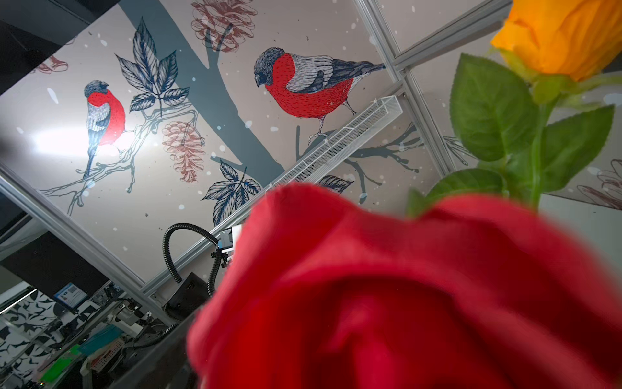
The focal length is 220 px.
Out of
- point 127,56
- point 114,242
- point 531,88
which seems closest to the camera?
point 531,88

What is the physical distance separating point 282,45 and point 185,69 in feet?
0.908

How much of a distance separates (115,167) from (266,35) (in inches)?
21.66

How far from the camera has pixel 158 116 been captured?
2.005ft

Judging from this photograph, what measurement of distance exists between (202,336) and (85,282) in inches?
38.65

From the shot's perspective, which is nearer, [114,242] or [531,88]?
[531,88]

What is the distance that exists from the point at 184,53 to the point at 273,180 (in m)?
0.404

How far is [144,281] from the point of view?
69.8cm

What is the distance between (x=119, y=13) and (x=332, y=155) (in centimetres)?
64.0

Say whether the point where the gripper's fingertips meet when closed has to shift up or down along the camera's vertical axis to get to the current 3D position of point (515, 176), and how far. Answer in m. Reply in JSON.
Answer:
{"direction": "up", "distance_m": 0.059}

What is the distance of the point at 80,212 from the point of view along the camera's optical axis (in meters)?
0.623

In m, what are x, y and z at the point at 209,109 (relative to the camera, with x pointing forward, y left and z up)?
(0.629, 0.290, 0.220)

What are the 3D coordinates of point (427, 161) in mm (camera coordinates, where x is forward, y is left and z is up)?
(782, -421, 99)

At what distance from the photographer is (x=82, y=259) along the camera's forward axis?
702 mm

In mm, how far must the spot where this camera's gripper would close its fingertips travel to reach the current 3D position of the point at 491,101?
144

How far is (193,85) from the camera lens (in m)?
0.610

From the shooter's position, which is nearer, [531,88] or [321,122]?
[531,88]

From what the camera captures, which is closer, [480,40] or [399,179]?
[480,40]

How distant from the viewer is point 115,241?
65.8 centimetres

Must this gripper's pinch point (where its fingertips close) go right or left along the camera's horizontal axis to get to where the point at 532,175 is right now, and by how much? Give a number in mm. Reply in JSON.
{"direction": "right", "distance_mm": 131}

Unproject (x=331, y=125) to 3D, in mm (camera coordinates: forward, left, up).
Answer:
(698, -68, 195)

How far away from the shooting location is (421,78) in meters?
0.644

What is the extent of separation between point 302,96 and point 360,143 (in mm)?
224

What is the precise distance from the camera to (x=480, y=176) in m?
0.135

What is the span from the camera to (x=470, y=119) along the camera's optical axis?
126mm

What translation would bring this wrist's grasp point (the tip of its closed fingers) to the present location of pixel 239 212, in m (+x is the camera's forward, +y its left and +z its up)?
(0.598, 0.222, -0.013)

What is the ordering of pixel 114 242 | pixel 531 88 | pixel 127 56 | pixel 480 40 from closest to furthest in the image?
1. pixel 531 88
2. pixel 480 40
3. pixel 127 56
4. pixel 114 242
